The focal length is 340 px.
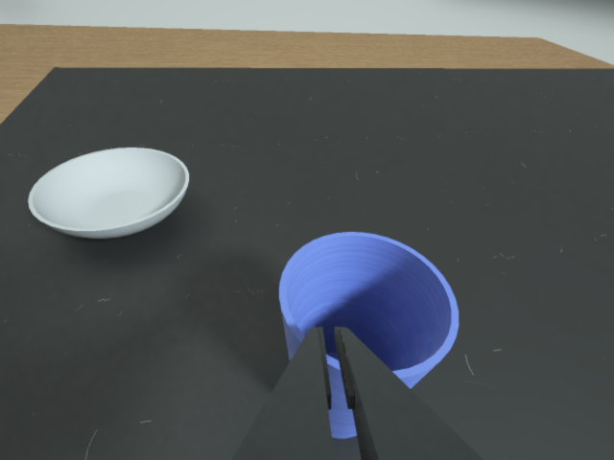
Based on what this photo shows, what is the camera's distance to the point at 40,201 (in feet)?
0.976

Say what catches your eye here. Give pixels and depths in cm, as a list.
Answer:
- cup [370, 305]: 20.4 cm
- bowl [109, 193]: 34.9 cm

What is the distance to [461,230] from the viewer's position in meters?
0.350

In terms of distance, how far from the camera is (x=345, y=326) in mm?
220

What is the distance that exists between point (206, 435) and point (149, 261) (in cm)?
15.2

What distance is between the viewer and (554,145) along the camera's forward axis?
517 millimetres

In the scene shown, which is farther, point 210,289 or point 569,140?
point 569,140

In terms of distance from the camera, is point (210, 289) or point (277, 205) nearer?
point (210, 289)

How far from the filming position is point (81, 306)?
0.832 ft

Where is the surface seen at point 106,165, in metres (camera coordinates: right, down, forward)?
(-0.208, -0.067, 0.355)

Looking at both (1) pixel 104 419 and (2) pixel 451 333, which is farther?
(1) pixel 104 419

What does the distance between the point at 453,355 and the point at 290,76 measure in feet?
1.926

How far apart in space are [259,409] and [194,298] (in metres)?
0.099

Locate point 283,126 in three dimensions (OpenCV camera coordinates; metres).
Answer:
(-0.034, -0.152, 0.500)

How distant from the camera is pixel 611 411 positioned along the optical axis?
0.223m

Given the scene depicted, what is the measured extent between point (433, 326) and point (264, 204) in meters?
0.235

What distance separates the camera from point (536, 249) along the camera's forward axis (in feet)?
1.104

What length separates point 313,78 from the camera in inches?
26.15
